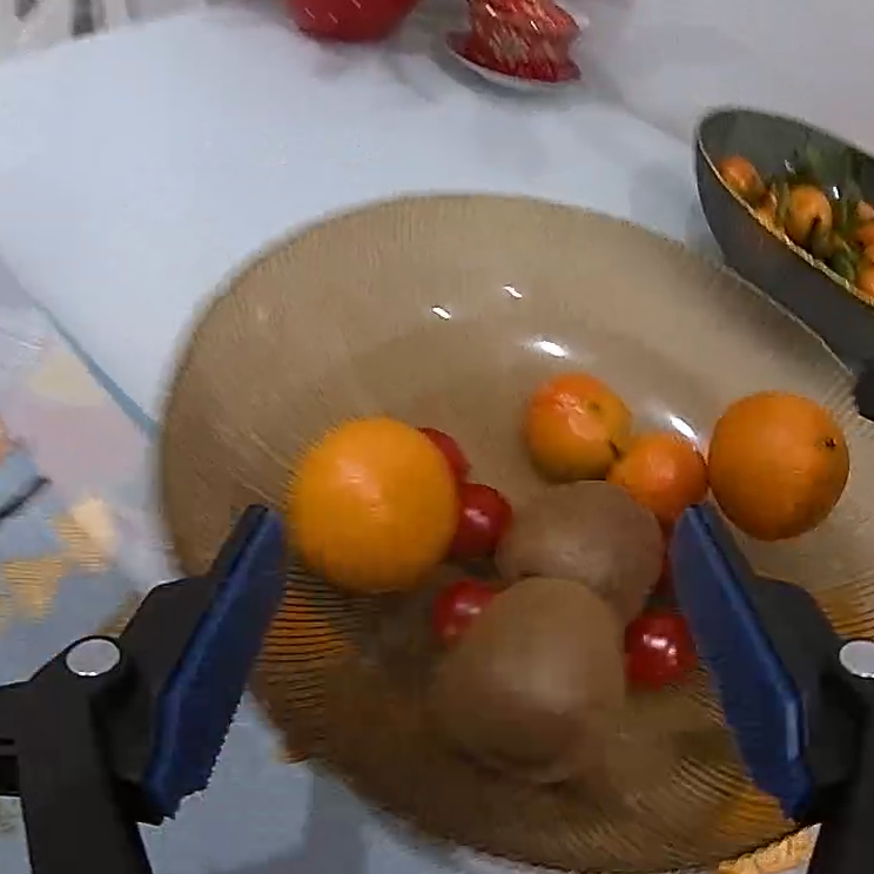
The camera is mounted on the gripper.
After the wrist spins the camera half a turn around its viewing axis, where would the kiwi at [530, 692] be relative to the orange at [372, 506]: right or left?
left
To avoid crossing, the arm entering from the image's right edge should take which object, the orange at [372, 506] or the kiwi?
the kiwi
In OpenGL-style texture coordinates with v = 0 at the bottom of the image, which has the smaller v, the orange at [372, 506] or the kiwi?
the kiwi
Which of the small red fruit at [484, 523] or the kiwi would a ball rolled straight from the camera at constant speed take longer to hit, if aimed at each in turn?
the small red fruit
